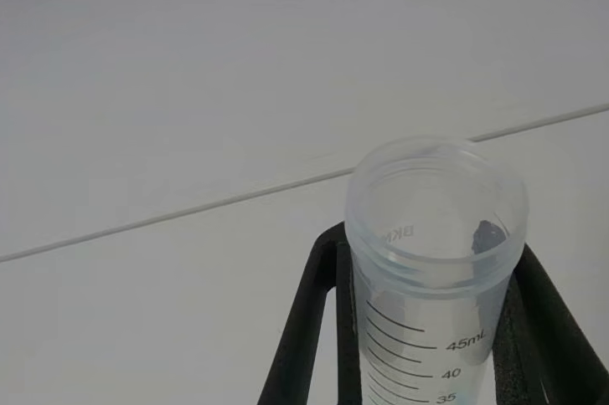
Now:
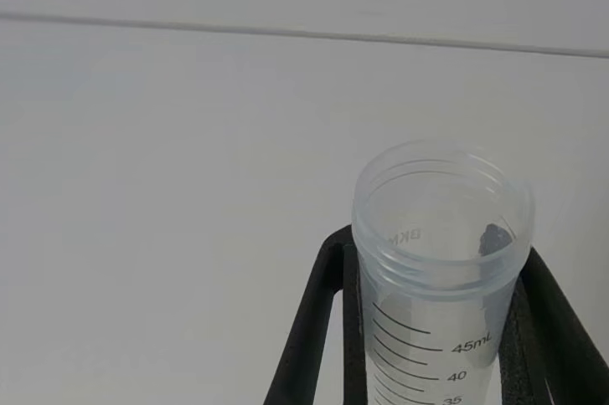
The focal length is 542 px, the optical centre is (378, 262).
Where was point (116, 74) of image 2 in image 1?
[134, 274]
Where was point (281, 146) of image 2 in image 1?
[278, 294]
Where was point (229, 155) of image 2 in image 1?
[236, 314]
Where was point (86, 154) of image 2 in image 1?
[121, 349]
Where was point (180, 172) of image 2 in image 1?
[199, 342]
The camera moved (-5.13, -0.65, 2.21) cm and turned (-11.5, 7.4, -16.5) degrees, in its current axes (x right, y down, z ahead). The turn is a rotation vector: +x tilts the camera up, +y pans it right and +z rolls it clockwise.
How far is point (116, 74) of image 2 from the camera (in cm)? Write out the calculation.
Same point in image 1: (134, 274)
Lens distortion: small
Without the rotation = (134, 274) rotated by (11.5, -7.4, 16.5) degrees = (60, 74)
Disparity in x = 60 - 116 = -56 px
Pixels from centre = 60 - 378 = -318 px
Depth = (focal length * move right - pixels from centre * move ahead) / disparity = (542 * (-5.13) - (-318) * 2.21) / (-56) = (-2780.46 - (-702.78)) / (-56) = -2077.68 / (-56) = 37.1 cm
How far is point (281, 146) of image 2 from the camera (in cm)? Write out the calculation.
Same point in image 1: (278, 294)
Lens distortion: small
Without the rotation = (278, 294) rotated by (11.5, -7.4, 16.5) degrees = (213, 143)
Disparity in x = 213 - 281 = -68 px
Pixels from centre = 213 - 378 = -165 px
Depth = (focal length * move right - pixels from centre * move ahead) / disparity = (542 * (-5.13) - (-165) * 2.21) / (-68) = (-2780.46 - (-364.65)) / (-68) = -2415.81 / (-68) = 35.5 cm
